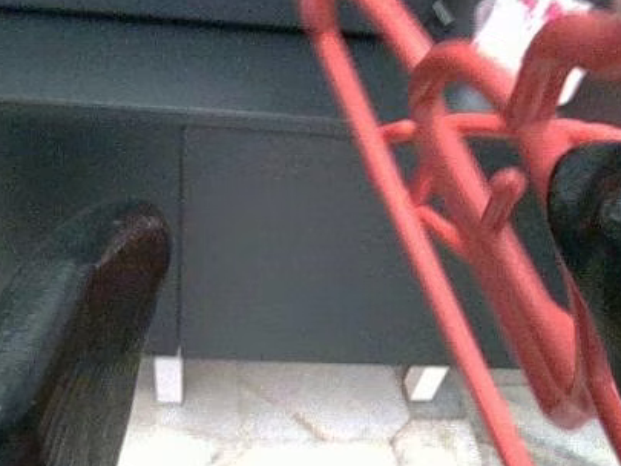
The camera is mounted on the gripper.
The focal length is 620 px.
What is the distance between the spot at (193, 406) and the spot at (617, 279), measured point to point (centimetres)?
91
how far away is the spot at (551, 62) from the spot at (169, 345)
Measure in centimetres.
67
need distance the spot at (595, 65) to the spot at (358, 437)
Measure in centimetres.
91
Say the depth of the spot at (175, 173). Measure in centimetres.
57
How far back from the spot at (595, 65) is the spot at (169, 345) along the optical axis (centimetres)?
63
